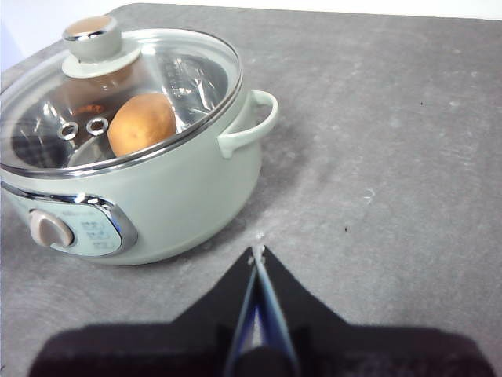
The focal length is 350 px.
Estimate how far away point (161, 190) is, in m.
0.28
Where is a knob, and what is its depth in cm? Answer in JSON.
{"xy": [49, 231], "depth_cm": 28.0}
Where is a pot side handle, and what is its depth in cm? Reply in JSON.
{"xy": [230, 140], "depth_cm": 28.6}
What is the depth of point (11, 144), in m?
0.32
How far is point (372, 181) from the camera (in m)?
0.39
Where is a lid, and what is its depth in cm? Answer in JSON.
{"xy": [58, 110], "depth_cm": 38.3}
